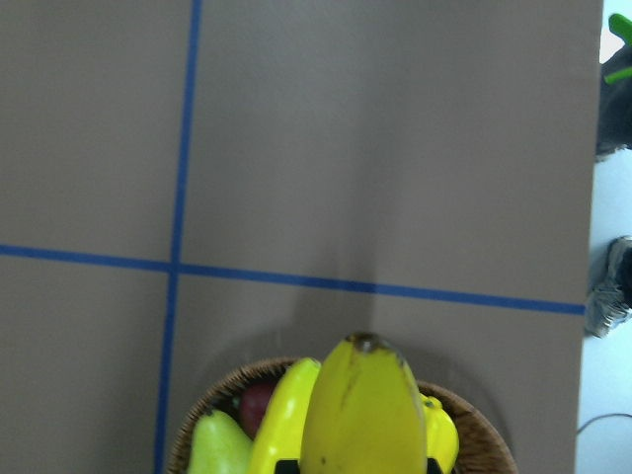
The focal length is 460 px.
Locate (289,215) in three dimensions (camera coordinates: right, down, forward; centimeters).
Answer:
(-2.7, -2.0, 46.6)

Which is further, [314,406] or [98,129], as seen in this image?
[98,129]

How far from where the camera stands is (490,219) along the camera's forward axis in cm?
45.6

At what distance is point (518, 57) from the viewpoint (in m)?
0.454

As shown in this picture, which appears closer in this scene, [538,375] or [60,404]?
[538,375]

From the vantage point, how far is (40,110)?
0.484 metres

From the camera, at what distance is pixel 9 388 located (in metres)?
0.487

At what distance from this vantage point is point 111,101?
47.8cm

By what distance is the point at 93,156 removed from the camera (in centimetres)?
48.0

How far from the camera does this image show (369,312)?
18.19 inches

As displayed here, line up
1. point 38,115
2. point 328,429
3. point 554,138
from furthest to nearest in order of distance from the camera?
point 38,115
point 554,138
point 328,429

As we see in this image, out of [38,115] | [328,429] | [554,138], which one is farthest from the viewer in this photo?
[38,115]

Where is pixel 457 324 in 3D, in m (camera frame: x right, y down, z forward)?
(0.142, 0.089, 0.457)

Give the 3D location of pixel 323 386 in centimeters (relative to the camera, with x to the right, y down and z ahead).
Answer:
(0.2, 4.2, 12.8)

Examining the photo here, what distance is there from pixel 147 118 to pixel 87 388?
0.959 ft

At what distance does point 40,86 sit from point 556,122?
0.536 m

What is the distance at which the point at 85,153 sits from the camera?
18.91 inches

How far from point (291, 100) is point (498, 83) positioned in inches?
8.17

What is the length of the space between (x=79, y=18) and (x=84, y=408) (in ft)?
1.359

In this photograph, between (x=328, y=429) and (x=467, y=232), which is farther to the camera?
(x=467, y=232)

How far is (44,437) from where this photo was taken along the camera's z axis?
48.5 centimetres

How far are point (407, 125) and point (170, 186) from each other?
0.251 meters
